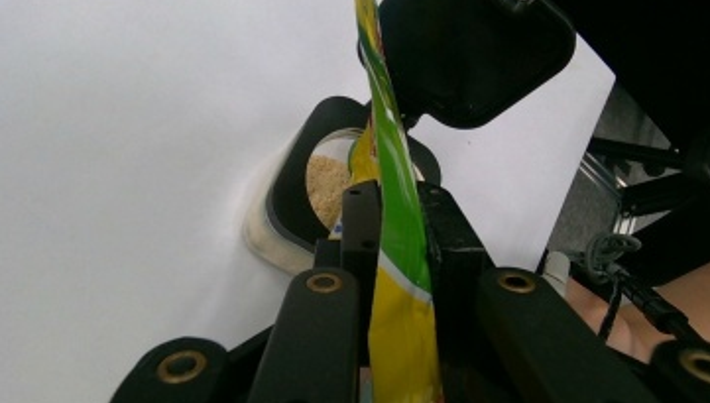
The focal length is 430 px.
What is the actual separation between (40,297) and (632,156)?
151.2cm

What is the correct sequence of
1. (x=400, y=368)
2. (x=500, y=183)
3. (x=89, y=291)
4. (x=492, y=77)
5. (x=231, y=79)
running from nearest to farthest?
(x=400, y=368) → (x=492, y=77) → (x=89, y=291) → (x=231, y=79) → (x=500, y=183)

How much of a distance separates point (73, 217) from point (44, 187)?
2.0cm

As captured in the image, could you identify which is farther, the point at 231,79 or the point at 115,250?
the point at 231,79

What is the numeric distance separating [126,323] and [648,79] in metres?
1.424

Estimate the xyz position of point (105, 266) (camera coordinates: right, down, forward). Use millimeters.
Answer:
(-130, 34, 219)

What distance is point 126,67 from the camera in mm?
246

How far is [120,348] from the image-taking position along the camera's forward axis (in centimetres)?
21.2

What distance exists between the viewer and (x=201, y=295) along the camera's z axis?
0.769ft

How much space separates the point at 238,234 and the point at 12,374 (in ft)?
0.404

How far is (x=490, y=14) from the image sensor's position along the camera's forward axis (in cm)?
16.3

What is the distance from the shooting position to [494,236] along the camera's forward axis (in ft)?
1.078

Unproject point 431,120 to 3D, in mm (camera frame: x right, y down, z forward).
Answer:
(59, -61, 328)

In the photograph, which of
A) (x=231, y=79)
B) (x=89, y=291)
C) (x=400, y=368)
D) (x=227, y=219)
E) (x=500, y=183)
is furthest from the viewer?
(x=500, y=183)

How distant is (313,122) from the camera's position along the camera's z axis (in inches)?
7.70

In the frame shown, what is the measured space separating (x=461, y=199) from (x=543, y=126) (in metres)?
0.120

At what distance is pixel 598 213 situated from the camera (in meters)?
1.382

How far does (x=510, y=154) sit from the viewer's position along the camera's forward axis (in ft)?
1.161

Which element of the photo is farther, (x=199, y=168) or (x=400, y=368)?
(x=199, y=168)

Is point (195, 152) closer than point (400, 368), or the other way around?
point (400, 368)

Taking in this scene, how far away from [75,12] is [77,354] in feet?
0.617

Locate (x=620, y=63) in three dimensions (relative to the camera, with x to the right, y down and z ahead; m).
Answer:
(0.749, -0.388, 1.212)

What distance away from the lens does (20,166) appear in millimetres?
213
